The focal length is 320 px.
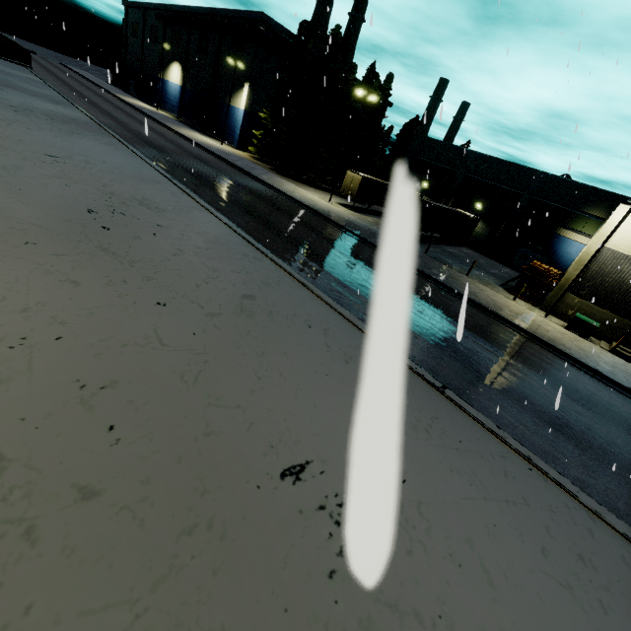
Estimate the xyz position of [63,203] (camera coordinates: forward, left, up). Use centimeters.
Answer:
(149, 119, 53)

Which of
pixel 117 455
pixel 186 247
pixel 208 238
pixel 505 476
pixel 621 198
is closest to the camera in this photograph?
pixel 117 455

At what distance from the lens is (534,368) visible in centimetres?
1345

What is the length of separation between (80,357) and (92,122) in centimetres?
392

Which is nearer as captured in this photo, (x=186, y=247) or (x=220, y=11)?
(x=186, y=247)

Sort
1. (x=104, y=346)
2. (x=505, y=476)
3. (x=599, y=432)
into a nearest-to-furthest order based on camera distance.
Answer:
(x=104, y=346)
(x=505, y=476)
(x=599, y=432)

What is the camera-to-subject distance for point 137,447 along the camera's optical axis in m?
0.64

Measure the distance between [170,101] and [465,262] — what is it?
203ft

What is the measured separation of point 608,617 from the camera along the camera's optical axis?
67 centimetres

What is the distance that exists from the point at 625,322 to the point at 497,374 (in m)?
15.9

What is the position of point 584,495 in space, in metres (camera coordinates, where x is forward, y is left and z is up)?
(0.96, -0.82, -0.55)

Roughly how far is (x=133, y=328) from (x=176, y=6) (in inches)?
2957

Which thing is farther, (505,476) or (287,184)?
(287,184)

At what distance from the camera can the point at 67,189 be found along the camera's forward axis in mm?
1645

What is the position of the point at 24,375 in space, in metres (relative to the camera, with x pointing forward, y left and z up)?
(0.69, 0.64, -0.13)

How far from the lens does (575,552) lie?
30.8 inches

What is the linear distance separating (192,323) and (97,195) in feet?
4.03

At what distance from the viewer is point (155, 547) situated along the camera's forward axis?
51cm

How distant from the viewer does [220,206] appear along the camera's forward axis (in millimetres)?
18391

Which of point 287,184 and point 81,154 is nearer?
point 81,154

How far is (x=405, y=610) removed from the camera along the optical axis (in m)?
0.56

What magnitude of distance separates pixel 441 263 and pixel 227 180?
59.8 ft

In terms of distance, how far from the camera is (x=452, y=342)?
12812 mm
